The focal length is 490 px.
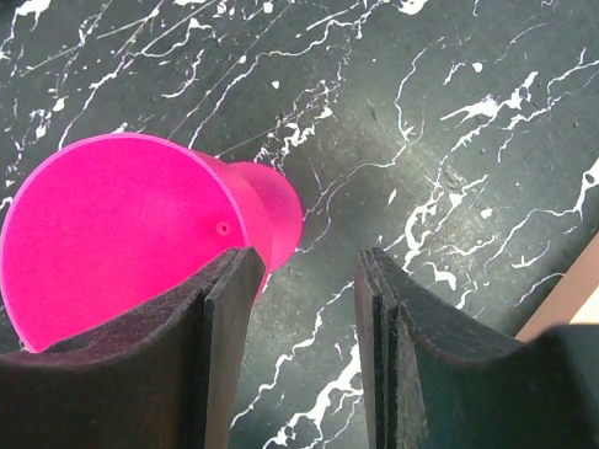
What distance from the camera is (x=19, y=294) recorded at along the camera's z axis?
0.162 m

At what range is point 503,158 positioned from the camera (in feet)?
0.956

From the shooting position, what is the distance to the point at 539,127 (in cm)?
28.6

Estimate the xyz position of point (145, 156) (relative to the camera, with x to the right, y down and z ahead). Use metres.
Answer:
(-0.054, -0.024, 0.173)

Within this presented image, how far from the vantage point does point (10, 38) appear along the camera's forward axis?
0.325 metres

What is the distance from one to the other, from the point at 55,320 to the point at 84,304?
0.047ft

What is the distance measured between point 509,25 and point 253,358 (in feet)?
0.875

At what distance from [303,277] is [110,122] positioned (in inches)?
6.42

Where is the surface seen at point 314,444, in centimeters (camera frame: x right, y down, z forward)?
(1.0, 14.6, 32.7)

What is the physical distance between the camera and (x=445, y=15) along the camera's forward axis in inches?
11.29

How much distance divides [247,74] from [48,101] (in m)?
0.137

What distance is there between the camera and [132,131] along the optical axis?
0.321 m

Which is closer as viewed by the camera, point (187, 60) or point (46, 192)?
point (46, 192)

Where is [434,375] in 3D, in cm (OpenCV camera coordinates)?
(1.6, 1.8, 5.8)

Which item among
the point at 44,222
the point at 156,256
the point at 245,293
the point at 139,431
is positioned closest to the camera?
the point at 139,431

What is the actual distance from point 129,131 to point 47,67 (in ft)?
0.233

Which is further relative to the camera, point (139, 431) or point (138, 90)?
point (138, 90)

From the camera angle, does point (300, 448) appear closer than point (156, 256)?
No

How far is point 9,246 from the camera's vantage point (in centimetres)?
15.9

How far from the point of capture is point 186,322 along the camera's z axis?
0.287 ft

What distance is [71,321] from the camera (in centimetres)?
17.7

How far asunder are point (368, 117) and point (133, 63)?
157 mm

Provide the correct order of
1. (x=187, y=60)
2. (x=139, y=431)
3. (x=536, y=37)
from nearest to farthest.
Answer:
(x=139, y=431)
(x=536, y=37)
(x=187, y=60)
